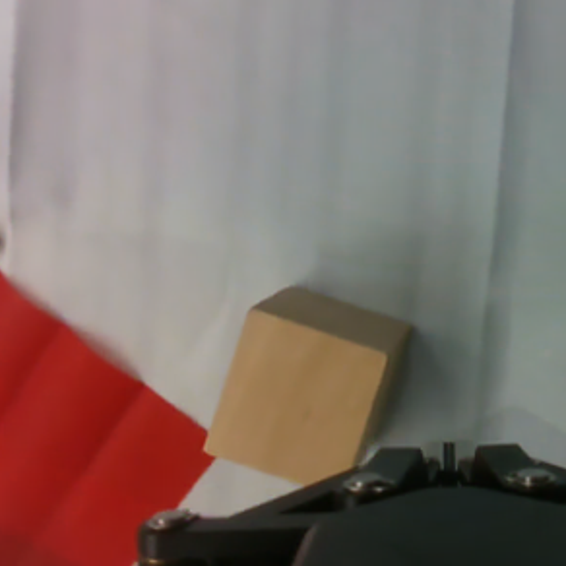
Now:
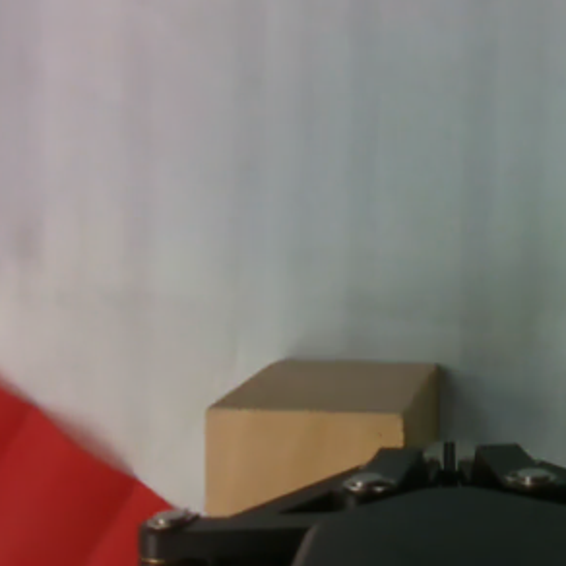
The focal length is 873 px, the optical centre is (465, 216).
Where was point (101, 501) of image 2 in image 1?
[115, 400]
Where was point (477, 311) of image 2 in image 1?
[418, 261]
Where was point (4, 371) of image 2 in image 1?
[41, 295]
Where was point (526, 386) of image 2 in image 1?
[453, 320]
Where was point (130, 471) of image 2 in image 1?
[140, 378]
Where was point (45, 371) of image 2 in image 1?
[74, 296]
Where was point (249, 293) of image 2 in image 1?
[240, 241]
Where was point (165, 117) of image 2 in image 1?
[180, 100]
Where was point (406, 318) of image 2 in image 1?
[363, 265]
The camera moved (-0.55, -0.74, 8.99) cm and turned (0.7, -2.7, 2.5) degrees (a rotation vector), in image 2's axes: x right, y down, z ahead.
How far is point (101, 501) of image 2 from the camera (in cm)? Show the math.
Match in image 1: (115, 400)
Lens distortion: small
Without the rotation = (115, 400) rotated by (-0.7, 2.7, -2.5) degrees = (169, 422)
Parallax in y = 422 − 501 = -79 px
Pixels from centre = 422 − 216 = 206 px
Depth = (focal length × move down − pixels from centre × move ahead) ÷ parallax = (873 × (-0.74) − 206 × 8.99) ÷ (-79) = (-646.02 − 1851.94) ÷ (-79) = -2497.96 ÷ (-79) = 31.6 cm
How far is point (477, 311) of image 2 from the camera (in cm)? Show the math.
Match in image 1: (418, 261)
Lens distortion: small
Without the rotation = (418, 261) rotated by (-0.7, 2.7, -2.5) degrees = (461, 273)
Parallax in y = 273 − 311 = -38 px
Pixels from centre = 273 − 216 = 57 px
Depth = (focal length × move down − pixels from centre × move ahead) ÷ parallax = (873 × (-0.74) − 57 × 8.99) ÷ (-38) = (-646.02 − 512.43) ÷ (-38) = -1158.45 ÷ (-38) = 30.5 cm
